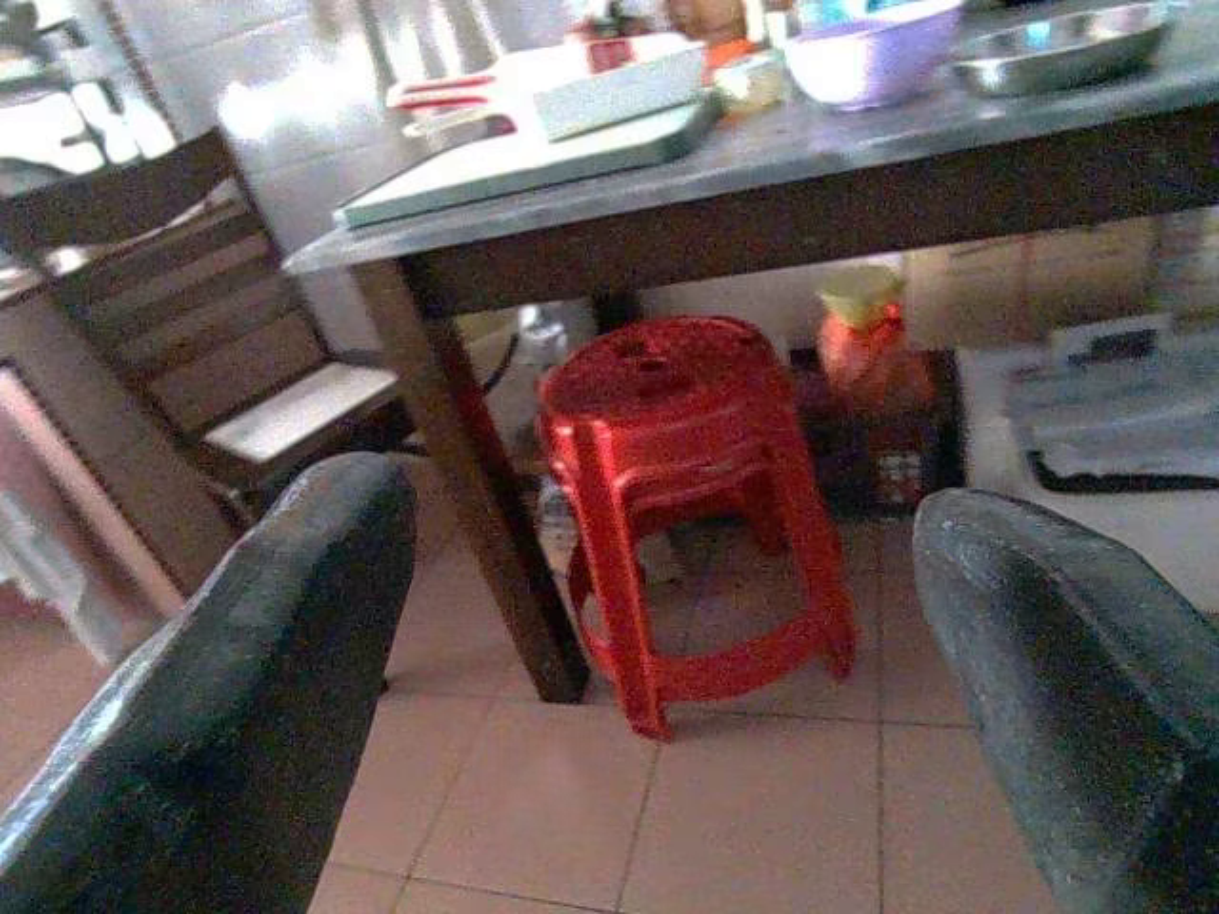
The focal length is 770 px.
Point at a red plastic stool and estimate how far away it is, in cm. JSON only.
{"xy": [667, 423], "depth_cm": 80.2}
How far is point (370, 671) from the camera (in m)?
0.082
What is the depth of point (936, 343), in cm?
105.7
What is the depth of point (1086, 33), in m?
0.572
